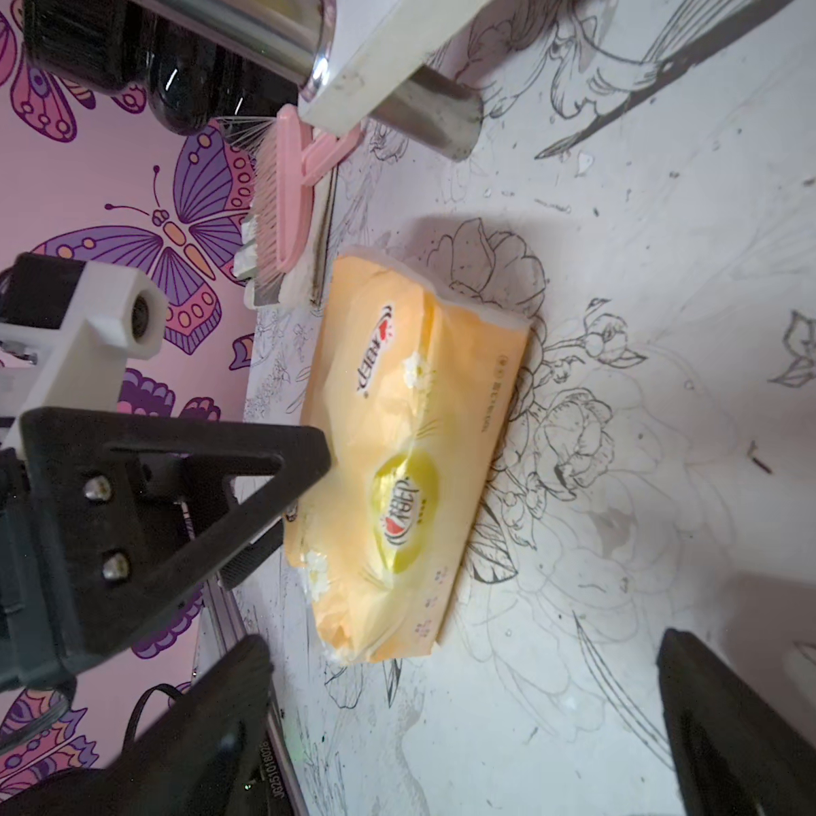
### With respect to the gripper, is the pink handle located on the left or on the right?
Left

### Estimate the vertical offset, in the gripper's frame, from the end-effector axis to the pink handle.
Up 0.090m

### Teleop check — nudging the hand 0.38m forward, would it still be short of the pink handle? Answer yes or no.
No

